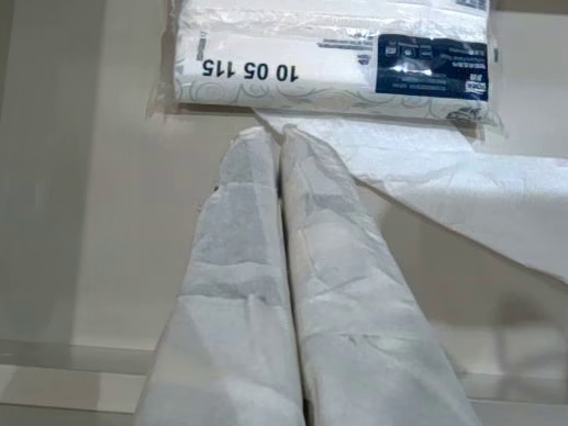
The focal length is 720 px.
Question: Figure out whether the point at x=20, y=424 or the tissue pack at x=335, y=32 is nearer the camera.
Answer: The point at x=20, y=424

Question: Looking at this photo, what's the depth of the point at x=201, y=183? Round it.
Answer: 46 centimeters

Question: Q: distance between the tissue pack at x=335, y=32 and the point at x=201, y=183? Round it.
Answer: 12 centimeters

Question: Could you estimate how far the point at x=330, y=88 is from the camera? Round it.
Answer: 44 centimeters

